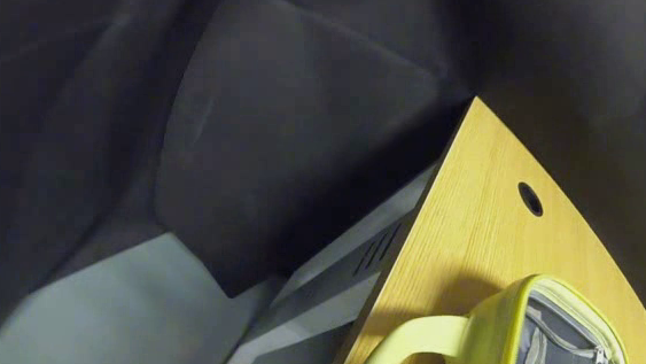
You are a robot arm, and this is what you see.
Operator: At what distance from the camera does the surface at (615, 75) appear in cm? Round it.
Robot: 37
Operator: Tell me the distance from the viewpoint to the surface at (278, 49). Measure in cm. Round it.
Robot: 54
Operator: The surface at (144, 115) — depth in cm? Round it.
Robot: 56
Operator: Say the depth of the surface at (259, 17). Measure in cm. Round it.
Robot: 50
